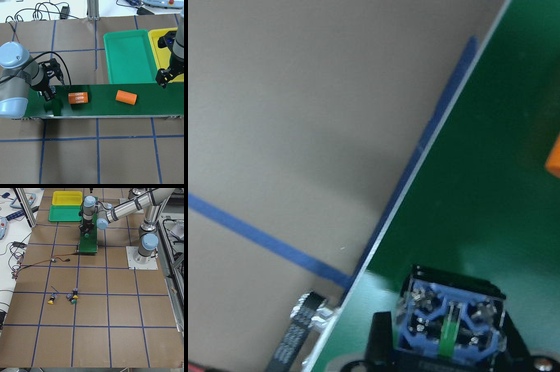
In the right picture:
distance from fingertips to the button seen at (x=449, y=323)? About 26 mm
